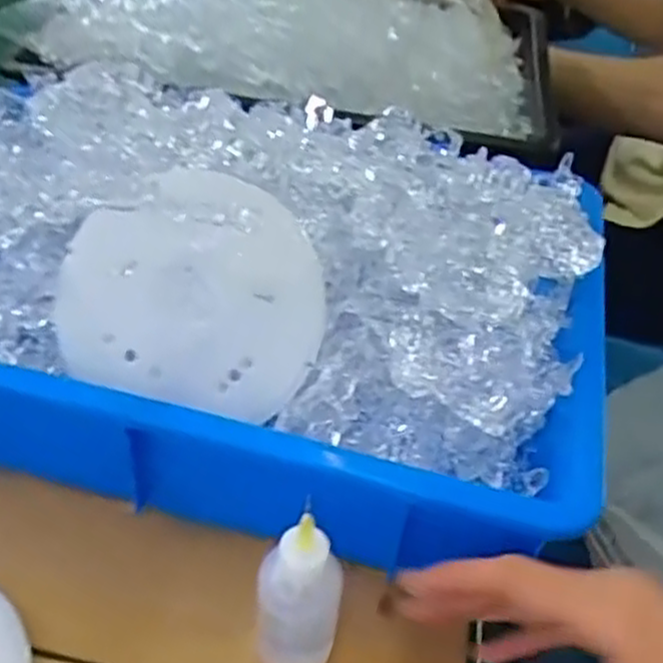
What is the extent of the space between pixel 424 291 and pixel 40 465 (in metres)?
0.217

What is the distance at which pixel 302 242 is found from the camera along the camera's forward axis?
0.376 meters

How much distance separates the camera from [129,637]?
1.202ft

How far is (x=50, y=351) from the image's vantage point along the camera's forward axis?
39.3cm

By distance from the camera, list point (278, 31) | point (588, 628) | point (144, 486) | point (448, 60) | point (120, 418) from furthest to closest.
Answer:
point (448, 60) → point (278, 31) → point (144, 486) → point (120, 418) → point (588, 628)

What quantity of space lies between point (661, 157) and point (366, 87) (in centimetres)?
41.1

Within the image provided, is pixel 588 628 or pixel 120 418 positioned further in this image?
pixel 120 418

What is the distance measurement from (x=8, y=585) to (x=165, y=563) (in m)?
0.074

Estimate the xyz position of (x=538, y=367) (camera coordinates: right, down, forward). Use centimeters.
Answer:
(9.7, 1.7, 37.7)

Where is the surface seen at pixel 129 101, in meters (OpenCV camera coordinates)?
(-0.113, -0.129, 0.439)

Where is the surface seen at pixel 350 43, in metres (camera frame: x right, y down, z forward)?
(0.013, -0.204, 0.559)

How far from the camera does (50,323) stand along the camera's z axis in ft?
1.291

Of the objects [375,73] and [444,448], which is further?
[375,73]

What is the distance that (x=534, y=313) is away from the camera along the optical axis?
1.392 feet

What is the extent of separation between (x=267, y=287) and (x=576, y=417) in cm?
15.6

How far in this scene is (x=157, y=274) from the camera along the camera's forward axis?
37.2cm

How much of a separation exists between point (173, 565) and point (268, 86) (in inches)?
13.05

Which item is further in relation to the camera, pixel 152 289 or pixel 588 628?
pixel 152 289

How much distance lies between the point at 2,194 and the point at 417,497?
0.282 metres

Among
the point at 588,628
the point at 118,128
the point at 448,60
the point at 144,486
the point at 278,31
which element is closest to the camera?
the point at 588,628

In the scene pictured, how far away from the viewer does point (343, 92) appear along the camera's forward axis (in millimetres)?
564

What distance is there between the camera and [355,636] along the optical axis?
14.76 inches

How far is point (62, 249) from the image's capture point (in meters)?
0.397
